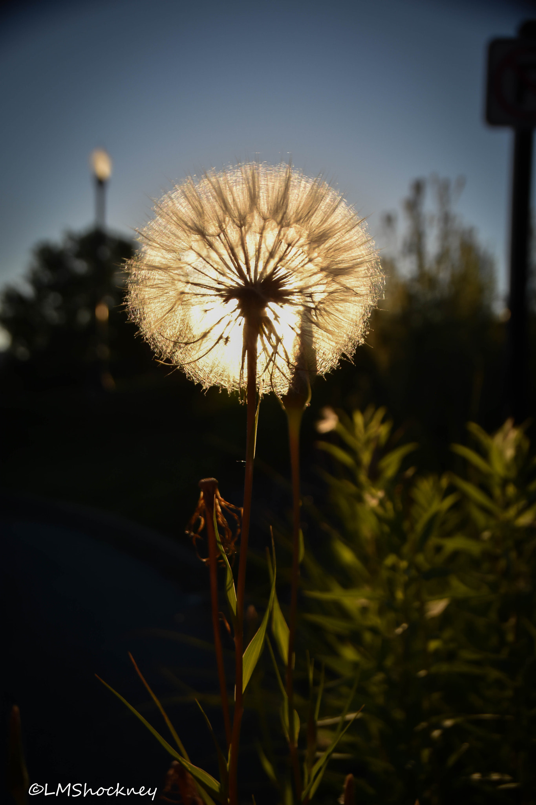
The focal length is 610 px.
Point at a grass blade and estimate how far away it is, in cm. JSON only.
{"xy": [258, 638], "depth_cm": 22.1}
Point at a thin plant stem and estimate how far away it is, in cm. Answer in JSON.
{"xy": [214, 596], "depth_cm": 20.3}
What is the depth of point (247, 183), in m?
0.243
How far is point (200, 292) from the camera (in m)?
0.254
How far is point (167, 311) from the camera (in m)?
0.261
